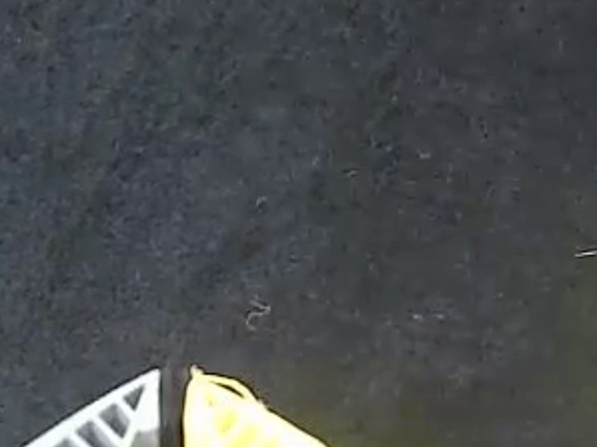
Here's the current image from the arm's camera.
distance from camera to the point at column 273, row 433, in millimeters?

117

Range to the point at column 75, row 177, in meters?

0.167

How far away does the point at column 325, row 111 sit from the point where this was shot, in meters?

0.175

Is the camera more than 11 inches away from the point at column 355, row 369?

No.

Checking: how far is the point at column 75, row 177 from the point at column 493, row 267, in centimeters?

7.8

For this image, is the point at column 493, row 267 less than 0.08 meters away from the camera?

No.

